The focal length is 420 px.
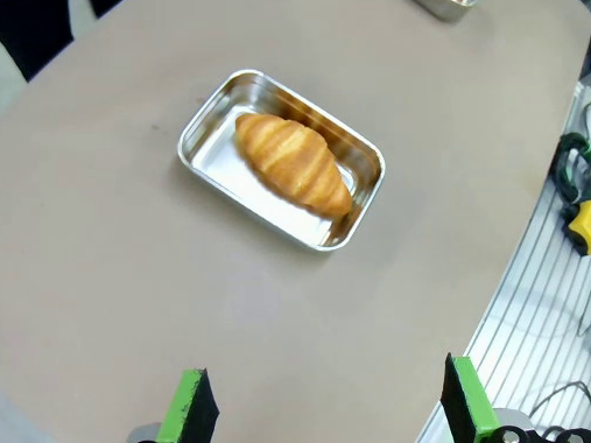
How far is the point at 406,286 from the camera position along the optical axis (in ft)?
1.488

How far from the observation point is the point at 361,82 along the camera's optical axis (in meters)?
0.513

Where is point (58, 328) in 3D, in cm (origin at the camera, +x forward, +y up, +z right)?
(36.2, -9.8, -23.5)

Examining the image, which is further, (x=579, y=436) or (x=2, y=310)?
(x=2, y=310)

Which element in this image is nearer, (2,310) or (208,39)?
(2,310)

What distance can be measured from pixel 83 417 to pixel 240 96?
37.5 cm

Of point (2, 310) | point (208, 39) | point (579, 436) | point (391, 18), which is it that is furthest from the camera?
point (391, 18)

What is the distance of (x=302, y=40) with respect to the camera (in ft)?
1.672

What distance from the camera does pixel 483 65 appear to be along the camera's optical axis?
0.579 meters

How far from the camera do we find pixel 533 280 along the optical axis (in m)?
0.629

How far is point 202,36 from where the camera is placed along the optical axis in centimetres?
47.9

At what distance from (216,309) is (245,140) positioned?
17.3 centimetres

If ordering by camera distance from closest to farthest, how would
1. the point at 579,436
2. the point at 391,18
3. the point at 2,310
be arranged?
the point at 579,436, the point at 2,310, the point at 391,18

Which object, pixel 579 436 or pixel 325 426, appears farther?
pixel 325 426

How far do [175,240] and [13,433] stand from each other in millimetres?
266

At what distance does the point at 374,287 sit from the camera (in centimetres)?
44.5

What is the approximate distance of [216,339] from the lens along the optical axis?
0.395m

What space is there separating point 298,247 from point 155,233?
14.8 centimetres

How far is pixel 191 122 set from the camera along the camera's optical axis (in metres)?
0.413

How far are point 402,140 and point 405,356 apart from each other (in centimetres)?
25.8

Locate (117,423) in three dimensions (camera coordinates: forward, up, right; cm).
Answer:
(35.1, -19.0, -17.7)

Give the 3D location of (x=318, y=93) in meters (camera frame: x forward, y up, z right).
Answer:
(0.493, 0.154, 0.026)

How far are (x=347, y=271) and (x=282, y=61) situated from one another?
0.265 metres
